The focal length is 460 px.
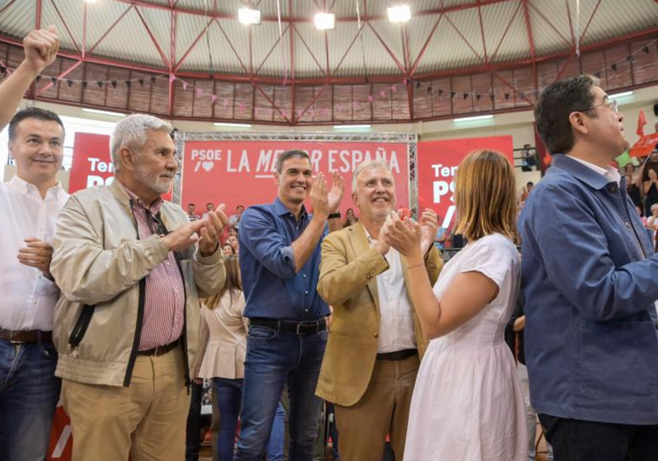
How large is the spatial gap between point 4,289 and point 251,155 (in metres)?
6.59

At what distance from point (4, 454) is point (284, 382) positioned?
1.18 meters

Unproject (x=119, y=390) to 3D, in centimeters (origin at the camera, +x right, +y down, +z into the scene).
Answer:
(-77, 58, 169)

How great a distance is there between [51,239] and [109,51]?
13903mm

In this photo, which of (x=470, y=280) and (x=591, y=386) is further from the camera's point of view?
(x=470, y=280)

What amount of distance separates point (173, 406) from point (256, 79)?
1373 centimetres

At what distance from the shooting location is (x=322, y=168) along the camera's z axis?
807 cm

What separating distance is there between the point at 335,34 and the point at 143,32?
5.59m

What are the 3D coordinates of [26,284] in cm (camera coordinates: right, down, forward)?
(-123, 22, 189)

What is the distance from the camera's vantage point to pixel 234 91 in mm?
14727

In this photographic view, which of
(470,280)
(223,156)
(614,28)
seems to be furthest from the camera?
(614,28)

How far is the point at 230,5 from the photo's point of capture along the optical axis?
13047mm

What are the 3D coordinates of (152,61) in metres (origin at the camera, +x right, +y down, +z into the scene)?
(-5.39, -5.15, 14.11)

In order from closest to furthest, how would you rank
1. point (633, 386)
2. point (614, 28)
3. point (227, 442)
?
point (633, 386), point (227, 442), point (614, 28)

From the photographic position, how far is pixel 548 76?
44.1 ft

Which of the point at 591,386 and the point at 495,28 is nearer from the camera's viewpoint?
the point at 591,386

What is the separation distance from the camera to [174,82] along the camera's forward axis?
14422 millimetres

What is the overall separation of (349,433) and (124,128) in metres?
1.63

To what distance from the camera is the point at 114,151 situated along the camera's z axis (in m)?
1.97

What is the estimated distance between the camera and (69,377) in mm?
1672

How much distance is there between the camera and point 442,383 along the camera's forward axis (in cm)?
150

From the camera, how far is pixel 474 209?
1.58 meters

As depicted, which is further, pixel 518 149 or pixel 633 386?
pixel 518 149
